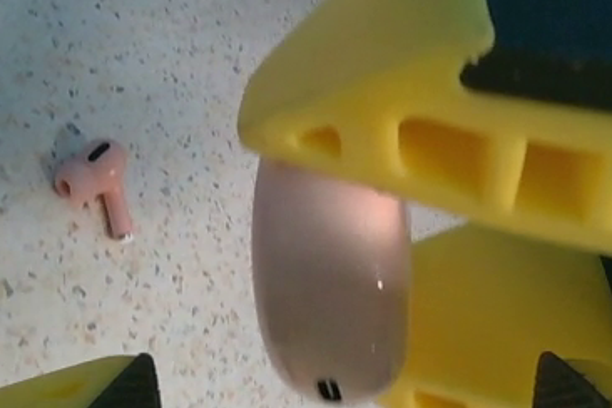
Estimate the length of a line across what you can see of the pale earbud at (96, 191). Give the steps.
Real size ≈ 2.0 cm
Opposite edges: (58, 193), (125, 190)
Apparent size = sqrt((125 - 58)^2 + (193 - 190)^2) = 67 px
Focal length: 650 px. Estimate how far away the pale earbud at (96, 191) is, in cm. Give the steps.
Depth = focal length * real size / apparent size = 650 * 2.0 / 67 = 19.4 cm
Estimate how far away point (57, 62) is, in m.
0.210
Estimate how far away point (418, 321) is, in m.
0.119
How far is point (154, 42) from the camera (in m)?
0.254
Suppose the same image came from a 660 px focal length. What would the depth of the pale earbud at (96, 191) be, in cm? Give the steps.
Depth = focal length * real size / apparent size = 660 * 2.0 / 67 = 19.7 cm
